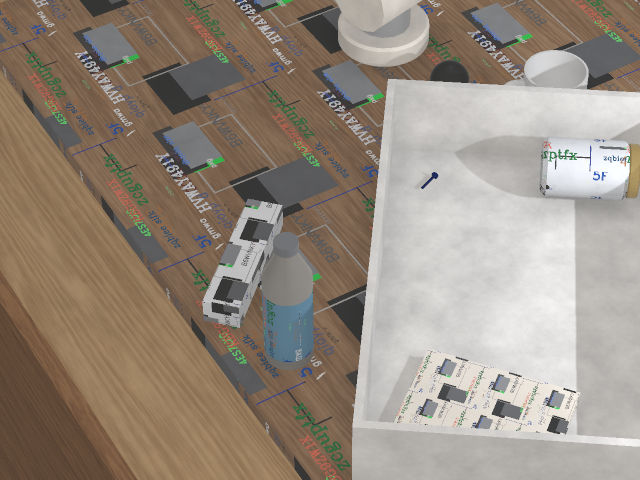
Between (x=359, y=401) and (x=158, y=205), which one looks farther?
(x=158, y=205)

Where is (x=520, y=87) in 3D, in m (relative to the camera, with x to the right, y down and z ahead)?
(0.268, -0.204, 2.410)

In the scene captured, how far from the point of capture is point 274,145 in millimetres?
2511

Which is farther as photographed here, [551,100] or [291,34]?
[291,34]

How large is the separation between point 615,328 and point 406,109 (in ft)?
1.396

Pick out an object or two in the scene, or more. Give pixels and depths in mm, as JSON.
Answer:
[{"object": "box", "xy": [242, 263], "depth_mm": 2298}, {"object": "bottle", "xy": [287, 305], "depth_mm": 2138}]

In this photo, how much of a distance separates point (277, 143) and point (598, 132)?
1.451ft

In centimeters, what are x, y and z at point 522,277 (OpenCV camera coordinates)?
(26.1, 4.8, 232.5)

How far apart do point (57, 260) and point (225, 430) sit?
0.561 m

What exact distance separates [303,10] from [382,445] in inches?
35.92

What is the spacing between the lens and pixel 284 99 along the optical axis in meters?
2.580

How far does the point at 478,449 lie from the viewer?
2012mm

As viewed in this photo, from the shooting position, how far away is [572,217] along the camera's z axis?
240.2 centimetres

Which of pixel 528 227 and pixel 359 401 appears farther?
pixel 528 227

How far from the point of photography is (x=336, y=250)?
2.366m

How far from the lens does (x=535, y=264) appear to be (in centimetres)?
234.2

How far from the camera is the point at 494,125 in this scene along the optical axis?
96.56 inches

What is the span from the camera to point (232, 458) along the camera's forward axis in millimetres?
3263
